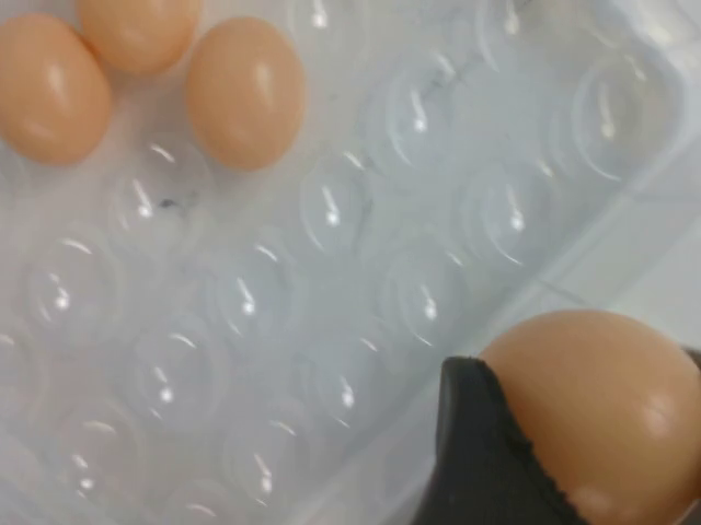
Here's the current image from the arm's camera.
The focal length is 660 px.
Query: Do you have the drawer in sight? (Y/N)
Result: N.
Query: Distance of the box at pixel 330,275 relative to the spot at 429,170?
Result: 2.2 inches.
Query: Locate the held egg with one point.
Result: 605,404
